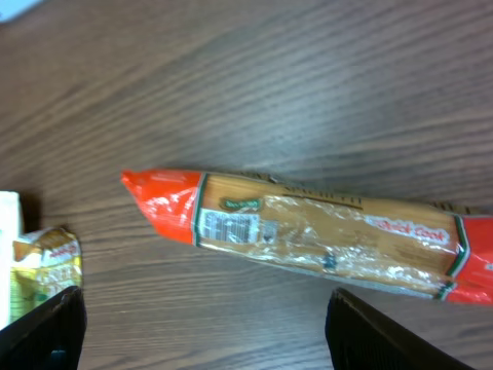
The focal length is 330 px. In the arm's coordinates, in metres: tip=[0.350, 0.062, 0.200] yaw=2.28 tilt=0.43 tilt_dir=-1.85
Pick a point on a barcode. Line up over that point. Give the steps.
Barcode: pixel (231, 227)
Where the gripper would land: (257, 217)
Error right in the picture ≈ -0.019 m
Error up in the picture ≈ -0.008 m
Picture right, in the arm's axes = (cos(yaw), sin(yaw)) = (cos(2.28), sin(2.28)) = (-0.651, 0.759)
Picture up, in the arm's axes = (-sin(yaw), cos(yaw)) = (-0.759, -0.651)
Move = error right × picture right + error up × picture up = -0.019 × (-0.651, 0.759) + (-0.008) × (-0.759, -0.651) = (0.018, -0.009) m
Goal = tip + move = (0.350, 0.062) + (0.018, -0.009) = (0.368, 0.053) m
Distance to move = √(0.018² + (-0.009)²) = 0.02012 m
Already lined up (within 0.02 m)? 0.02012 ≥ 0.02, so no
